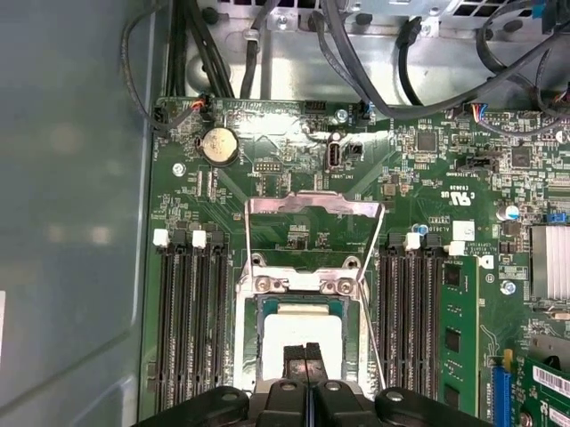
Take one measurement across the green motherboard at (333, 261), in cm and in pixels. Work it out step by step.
Actual size ≈ 22.5 cm
Edge pixels: (147, 258), (533, 265)
Size in the image = √((533 − 147)² + (265 − 258)²) = 386 px
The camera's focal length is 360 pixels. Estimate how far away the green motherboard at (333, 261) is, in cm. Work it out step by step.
Distance = focal length × actual size ÷ size in the image = 360 × 22.5 ÷ 386 = 21.0 cm
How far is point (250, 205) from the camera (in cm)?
15.0
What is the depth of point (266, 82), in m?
0.226
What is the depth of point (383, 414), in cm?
10.1
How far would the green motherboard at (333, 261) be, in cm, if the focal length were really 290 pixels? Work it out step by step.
Distance = focal length × actual size ÷ size in the image = 290 × 22.5 ÷ 386 = 16.9 cm
